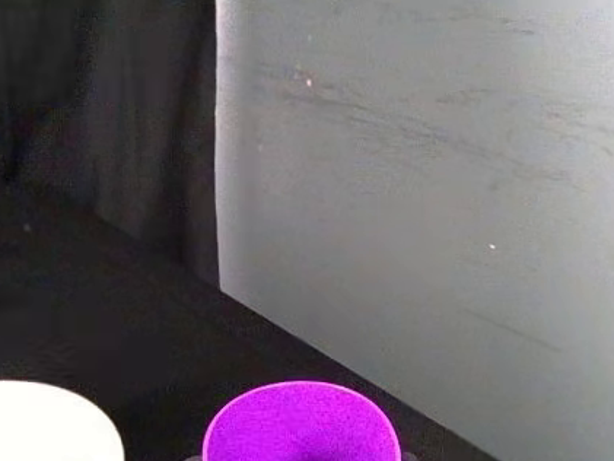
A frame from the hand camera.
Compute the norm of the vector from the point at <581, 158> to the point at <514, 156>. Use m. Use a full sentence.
The actual distance between the point at <581, 158> and the point at <514, 156> is close to 0.069 m.
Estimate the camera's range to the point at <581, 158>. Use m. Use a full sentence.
Along the camera's viewing axis, the point at <581, 158> is 0.610 m out.
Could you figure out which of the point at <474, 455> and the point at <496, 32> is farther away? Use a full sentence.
Checking the point at <474, 455> against the point at <496, 32>, the farther from the camera turns out to be the point at <496, 32>.
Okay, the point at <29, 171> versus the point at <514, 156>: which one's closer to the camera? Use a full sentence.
Checking the point at <29, 171> against the point at <514, 156>, the one with less depth is the point at <514, 156>.
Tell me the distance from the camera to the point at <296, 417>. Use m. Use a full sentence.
Judging by eye, the point at <296, 417> is 0.160 m from the camera.
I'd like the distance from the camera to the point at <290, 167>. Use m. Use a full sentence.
The distance from the camera to the point at <290, 167> is 0.885 m.
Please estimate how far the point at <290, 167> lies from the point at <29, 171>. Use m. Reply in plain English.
Straight-line distance, the point at <290, 167> to the point at <29, 171>: 0.398 m.
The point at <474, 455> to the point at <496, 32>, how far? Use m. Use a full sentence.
The point at <474, 455> and the point at <496, 32> sit about 0.452 m from each other.
